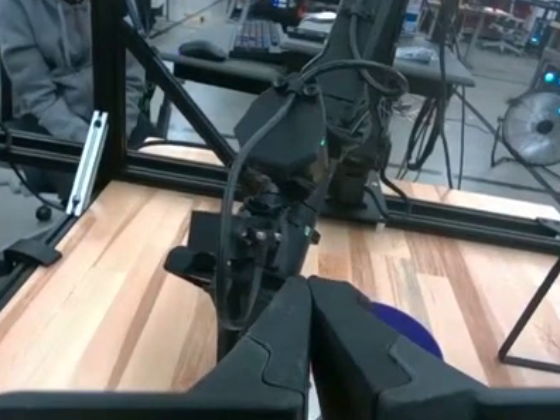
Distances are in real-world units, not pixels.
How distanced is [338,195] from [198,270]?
351 millimetres

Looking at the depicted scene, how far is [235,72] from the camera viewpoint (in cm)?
108.6

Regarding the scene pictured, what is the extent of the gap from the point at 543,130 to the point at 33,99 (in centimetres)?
317.1

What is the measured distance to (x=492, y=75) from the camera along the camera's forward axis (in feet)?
13.53

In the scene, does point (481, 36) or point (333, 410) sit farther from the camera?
point (481, 36)

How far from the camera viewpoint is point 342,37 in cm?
42.6

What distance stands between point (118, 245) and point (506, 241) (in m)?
0.55

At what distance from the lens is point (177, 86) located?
1.996 feet

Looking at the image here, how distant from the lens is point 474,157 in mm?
3339

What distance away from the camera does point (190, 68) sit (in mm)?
1095

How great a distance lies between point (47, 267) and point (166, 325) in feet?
0.51

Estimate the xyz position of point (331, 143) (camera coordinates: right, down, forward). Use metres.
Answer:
(0.045, -0.059, 0.410)

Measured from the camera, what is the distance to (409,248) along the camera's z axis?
64.3 cm

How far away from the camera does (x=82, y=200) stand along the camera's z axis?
588 mm

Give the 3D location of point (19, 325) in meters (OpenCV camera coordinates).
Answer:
(-0.242, 0.107, 0.413)

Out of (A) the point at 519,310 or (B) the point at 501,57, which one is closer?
(A) the point at 519,310

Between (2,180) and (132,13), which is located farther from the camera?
(2,180)

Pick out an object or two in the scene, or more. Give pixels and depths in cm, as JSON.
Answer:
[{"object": "grey hoodie", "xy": [51, 43], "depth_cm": 117.5}]
